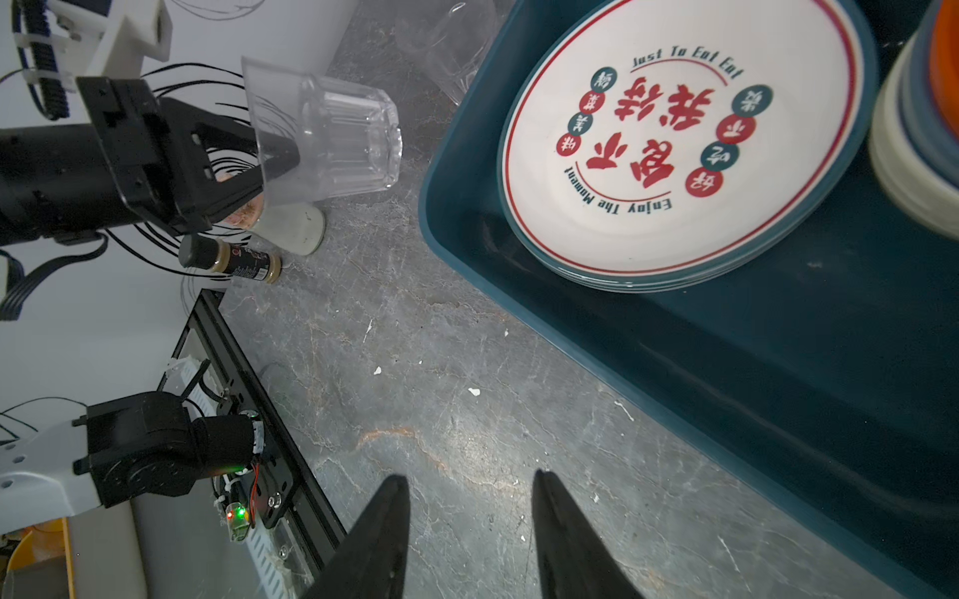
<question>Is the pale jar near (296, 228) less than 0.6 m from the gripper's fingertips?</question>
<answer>Yep</answer>
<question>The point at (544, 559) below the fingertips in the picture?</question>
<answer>Yep</answer>
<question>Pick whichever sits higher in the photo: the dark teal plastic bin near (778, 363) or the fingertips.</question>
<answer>The dark teal plastic bin near (778, 363)</answer>
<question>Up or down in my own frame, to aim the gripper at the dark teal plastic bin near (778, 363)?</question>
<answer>Down</answer>
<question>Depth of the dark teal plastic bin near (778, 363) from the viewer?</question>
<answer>0.188 m</answer>
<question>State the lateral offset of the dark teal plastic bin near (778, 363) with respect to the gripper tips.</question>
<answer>Right: 0.176 m</answer>
